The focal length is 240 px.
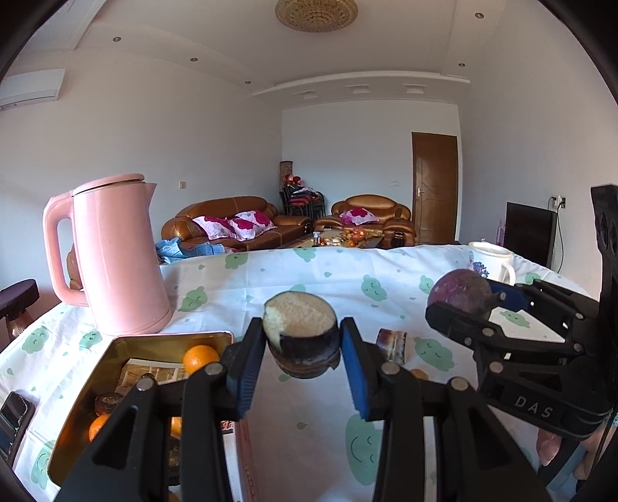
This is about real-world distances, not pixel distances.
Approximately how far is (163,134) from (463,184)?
466.0 centimetres

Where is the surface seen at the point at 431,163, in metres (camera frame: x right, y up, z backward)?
(2.317, 1.800, -3.507)

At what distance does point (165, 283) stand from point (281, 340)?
0.385 m

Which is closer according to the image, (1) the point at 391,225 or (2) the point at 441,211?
(1) the point at 391,225

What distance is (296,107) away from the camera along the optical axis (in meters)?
4.084

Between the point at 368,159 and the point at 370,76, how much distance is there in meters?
1.573

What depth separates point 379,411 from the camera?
63mm

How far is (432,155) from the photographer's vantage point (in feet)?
11.331

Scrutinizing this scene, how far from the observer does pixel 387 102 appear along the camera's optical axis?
3437 millimetres

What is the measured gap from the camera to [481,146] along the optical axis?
2373 millimetres

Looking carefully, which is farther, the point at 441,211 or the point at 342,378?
the point at 441,211

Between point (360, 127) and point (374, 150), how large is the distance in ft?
1.713

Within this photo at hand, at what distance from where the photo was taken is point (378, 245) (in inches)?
86.34

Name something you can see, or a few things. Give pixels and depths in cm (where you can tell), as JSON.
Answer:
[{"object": "pink kettle", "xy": [116, 259], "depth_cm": 24.1}, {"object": "cloud-print tablecloth", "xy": [294, 406], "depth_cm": 18.8}, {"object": "gold tin", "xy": [85, 390]}, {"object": "phone", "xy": [12, 421]}]

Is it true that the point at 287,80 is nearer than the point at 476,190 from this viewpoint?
No

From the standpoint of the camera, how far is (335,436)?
0.501ft

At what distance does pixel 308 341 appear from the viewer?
0.321 ft

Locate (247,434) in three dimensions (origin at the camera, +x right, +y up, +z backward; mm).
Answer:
(-43, -133, -146)
